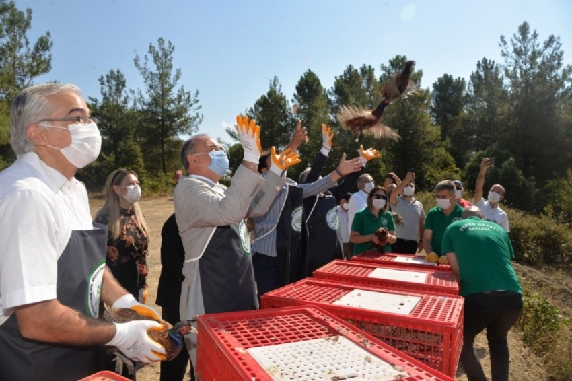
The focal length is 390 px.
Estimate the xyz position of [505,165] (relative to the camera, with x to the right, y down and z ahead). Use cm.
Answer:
(1343, -150, 2364)

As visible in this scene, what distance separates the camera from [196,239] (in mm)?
2455

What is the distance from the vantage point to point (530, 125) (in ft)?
107

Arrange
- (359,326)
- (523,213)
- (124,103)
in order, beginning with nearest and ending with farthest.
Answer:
1. (359,326)
2. (523,213)
3. (124,103)

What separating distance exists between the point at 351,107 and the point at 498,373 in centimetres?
323

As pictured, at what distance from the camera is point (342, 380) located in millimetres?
1204

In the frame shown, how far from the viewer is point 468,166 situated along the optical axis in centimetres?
2514

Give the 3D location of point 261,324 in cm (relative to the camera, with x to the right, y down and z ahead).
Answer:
(-10, 57, 165)

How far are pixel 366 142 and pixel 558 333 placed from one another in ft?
84.7

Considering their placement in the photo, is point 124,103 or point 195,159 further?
point 124,103

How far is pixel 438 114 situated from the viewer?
48.2m

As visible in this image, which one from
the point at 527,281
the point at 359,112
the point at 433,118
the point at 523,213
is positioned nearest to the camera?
the point at 359,112

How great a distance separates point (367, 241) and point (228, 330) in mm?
3127

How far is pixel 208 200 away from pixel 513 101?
3962 centimetres

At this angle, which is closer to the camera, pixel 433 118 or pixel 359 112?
pixel 359 112

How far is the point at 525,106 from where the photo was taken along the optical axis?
1313 inches

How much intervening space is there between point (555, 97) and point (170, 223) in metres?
38.1

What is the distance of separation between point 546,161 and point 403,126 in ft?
40.7

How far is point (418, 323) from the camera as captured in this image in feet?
5.75

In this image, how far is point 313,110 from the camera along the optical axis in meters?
34.2

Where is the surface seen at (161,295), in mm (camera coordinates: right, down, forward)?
(-1097, 920, 3398)

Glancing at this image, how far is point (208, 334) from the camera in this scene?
5.22 feet

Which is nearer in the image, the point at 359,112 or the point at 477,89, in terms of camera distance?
the point at 359,112
